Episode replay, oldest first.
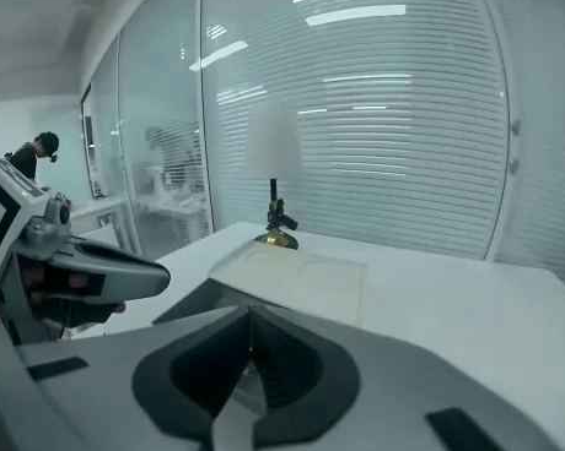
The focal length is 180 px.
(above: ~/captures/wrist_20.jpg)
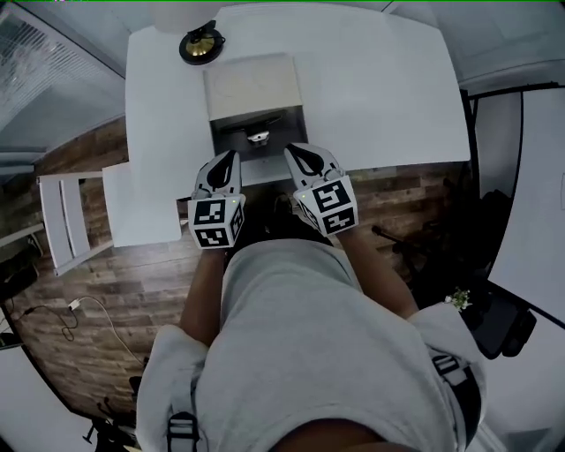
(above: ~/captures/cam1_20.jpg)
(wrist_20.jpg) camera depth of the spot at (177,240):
46.0 inches.
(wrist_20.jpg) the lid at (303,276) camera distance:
12.2 inches.
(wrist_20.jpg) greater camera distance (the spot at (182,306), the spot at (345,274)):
The spot at (345,274).
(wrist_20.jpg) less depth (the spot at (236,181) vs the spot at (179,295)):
The spot at (179,295).
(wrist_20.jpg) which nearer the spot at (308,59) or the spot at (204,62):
The spot at (308,59).
